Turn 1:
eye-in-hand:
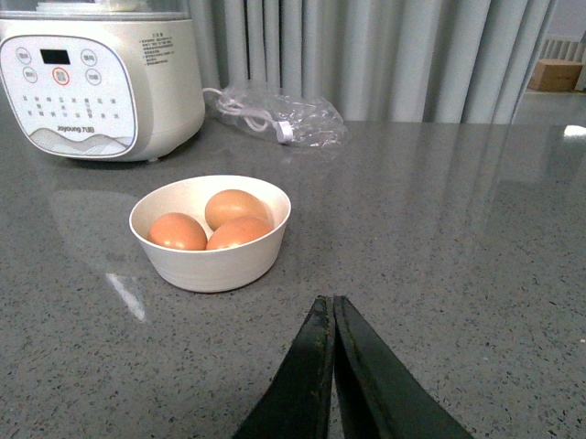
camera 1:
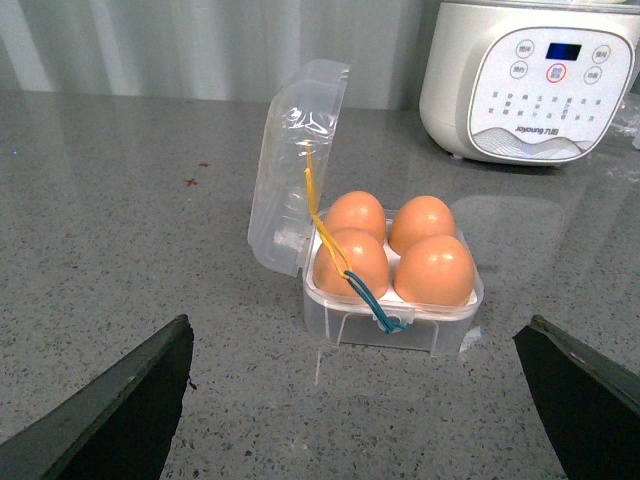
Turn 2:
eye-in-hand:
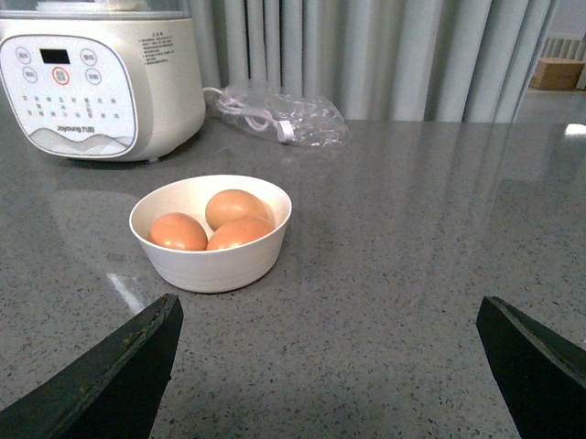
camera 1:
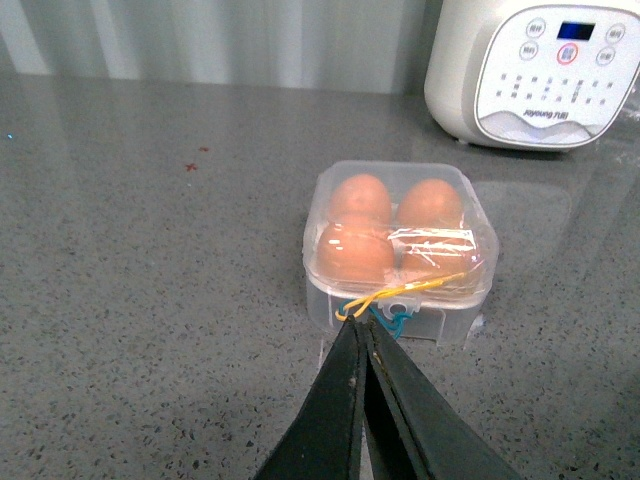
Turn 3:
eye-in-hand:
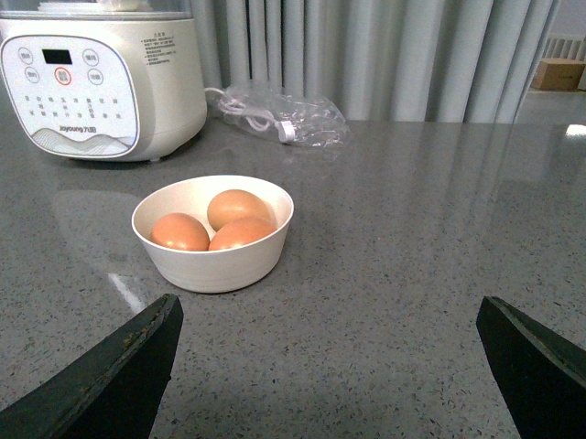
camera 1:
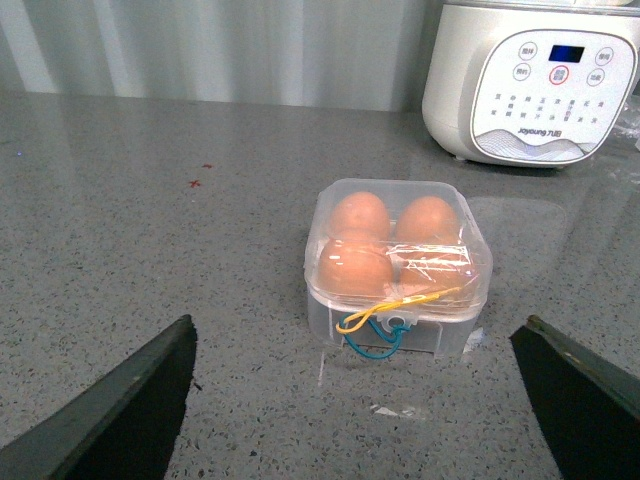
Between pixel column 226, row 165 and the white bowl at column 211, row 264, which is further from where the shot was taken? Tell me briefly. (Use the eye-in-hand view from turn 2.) I'd go with pixel column 226, row 165.
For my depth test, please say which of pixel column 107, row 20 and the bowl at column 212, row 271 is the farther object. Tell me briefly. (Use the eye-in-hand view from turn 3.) Pixel column 107, row 20 is further.
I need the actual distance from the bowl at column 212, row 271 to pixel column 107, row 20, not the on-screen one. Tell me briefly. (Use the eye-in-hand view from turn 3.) 12.1 inches
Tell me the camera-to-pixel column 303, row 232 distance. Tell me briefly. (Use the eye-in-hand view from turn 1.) About 13.3 inches.
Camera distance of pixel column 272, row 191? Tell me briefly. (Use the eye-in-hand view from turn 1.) Roughly 12.2 inches from the viewpoint.
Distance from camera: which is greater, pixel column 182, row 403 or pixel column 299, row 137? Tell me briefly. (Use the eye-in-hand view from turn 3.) Pixel column 299, row 137 sits farther back.
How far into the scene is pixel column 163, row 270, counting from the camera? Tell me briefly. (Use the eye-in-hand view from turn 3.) Roughly 10.0 inches from the viewpoint.
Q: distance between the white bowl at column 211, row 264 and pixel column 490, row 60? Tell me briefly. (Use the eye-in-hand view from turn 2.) roughly 24.9 inches
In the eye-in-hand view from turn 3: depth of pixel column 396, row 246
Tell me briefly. It's 12.5 inches away.
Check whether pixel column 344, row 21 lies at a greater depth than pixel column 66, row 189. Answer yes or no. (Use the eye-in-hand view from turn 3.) yes
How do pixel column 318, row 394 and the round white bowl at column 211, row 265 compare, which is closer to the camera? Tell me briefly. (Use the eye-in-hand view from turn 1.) The closer one is pixel column 318, row 394.
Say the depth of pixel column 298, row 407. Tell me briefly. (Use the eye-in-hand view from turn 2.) Pixel column 298, row 407 sits about 7.4 inches away.
